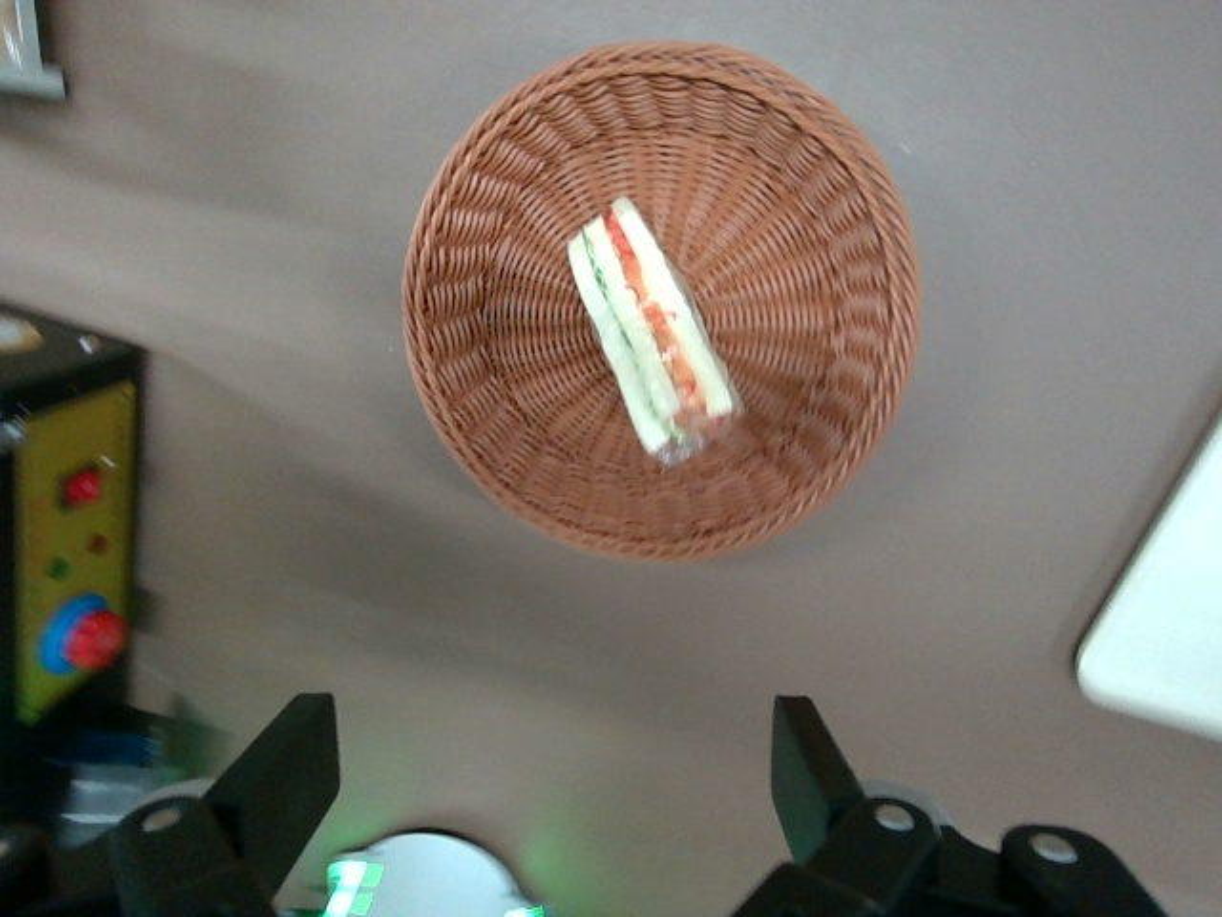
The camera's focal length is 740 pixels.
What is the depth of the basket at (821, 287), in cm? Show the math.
Actual span ≈ 29.0 cm
Edge pixels: (660, 42), (660, 558)
Span in pixels = 558 - 42 = 516 px
Depth = focal length × actual span / span in pixels = 740 × 29.0 / 516 = 41.6 cm
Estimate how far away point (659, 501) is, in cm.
49.1
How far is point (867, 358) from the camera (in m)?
0.433
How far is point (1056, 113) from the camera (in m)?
0.409
